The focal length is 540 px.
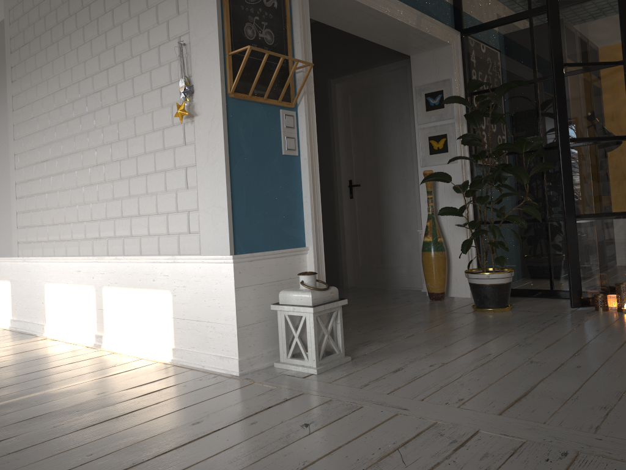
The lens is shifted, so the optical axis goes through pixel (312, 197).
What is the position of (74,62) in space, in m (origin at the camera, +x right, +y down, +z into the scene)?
(-1.65, -0.94, 3.75)

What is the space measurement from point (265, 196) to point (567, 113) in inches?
94.5

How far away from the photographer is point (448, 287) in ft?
15.8

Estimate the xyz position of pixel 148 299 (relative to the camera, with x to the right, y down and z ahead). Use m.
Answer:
(-0.98, 0.60, 3.21)

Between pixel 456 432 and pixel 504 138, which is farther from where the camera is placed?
pixel 504 138

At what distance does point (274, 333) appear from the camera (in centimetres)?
290

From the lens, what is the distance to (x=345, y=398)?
2244 mm

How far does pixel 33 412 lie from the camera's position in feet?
7.56

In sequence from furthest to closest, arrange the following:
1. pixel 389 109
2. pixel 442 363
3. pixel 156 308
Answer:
1. pixel 389 109
2. pixel 156 308
3. pixel 442 363

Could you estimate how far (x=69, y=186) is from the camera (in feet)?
12.5

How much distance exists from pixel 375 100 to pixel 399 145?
0.59 m

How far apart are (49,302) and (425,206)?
323cm

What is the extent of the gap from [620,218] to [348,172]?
9.15ft

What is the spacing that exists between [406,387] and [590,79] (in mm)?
2855

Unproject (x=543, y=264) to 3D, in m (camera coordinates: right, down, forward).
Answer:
(1.89, 0.55, 4.44)

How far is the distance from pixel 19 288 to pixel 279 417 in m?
3.29

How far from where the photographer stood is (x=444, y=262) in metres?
4.60

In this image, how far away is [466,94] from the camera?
15.9 feet

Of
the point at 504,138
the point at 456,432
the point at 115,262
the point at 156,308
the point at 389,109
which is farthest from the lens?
the point at 389,109

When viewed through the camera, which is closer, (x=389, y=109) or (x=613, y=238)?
(x=613, y=238)

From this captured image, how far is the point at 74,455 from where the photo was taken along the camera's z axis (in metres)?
1.83

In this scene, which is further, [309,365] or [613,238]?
[613,238]

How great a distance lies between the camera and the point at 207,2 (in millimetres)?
2803
